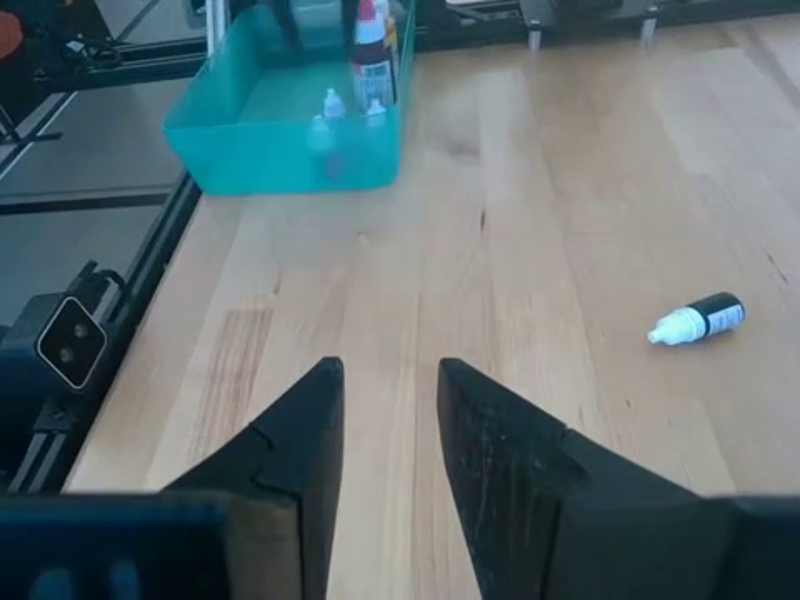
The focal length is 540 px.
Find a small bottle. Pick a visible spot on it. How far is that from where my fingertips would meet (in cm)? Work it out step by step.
Where the fingertips would meet: pixel (395, 387), depth ≈ 10.9 cm
Small bottle: pixel (710, 315), depth ≈ 27.8 cm
Ahead = object depth - fingertip depth = 27.8 - 10.9 = 16.9 cm
Right of the fingertips ≈ 18.1 cm
Down from the fingertips ≈ -0.8 cm
Straight-line distance = sqrt(ahead^2 + right^2 + down^2) = sqrt(16.9^2 + 18.1^2 + (-0.8)^2) = 24.8 cm
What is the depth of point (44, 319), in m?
0.298
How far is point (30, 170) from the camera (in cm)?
229.3
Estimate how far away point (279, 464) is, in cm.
6.4
